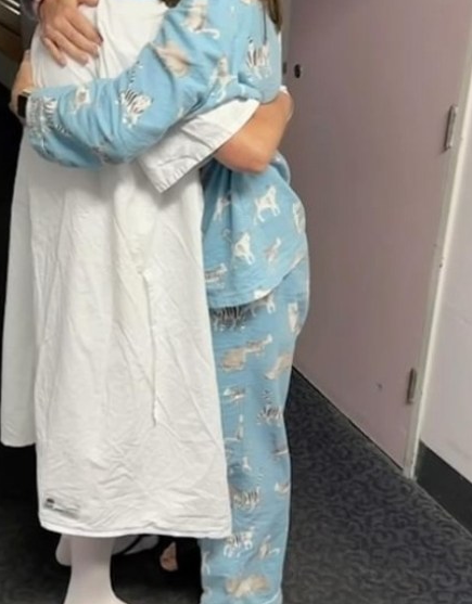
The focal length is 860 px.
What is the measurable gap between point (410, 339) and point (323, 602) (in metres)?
0.70

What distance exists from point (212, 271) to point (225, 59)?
0.39 meters

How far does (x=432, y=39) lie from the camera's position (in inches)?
78.8

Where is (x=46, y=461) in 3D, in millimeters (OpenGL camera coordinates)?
(-339, -284, -1554)

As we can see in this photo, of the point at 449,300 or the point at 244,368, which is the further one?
the point at 449,300

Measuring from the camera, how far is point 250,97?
1.33m

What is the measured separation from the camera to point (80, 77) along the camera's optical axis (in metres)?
1.33

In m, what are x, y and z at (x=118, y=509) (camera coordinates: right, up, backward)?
(-0.21, -0.37, -1.59)

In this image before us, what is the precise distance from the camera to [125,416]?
59.9 inches

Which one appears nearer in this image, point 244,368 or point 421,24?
point 244,368

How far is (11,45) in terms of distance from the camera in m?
5.58

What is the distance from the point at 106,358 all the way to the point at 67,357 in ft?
0.22

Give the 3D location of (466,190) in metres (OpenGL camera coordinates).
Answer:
(0.53, 0.26, -2.01)

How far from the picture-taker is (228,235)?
148 cm

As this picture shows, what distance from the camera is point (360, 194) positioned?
2.36m

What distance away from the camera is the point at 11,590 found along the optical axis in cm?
194

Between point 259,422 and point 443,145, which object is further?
point 443,145

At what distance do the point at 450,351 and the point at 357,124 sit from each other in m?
0.65

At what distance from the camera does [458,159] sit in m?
2.01

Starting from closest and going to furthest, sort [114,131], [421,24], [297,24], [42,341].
[114,131], [42,341], [421,24], [297,24]

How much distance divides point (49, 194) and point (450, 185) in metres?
1.02

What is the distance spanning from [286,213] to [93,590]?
89cm

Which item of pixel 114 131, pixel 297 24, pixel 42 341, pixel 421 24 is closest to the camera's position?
pixel 114 131
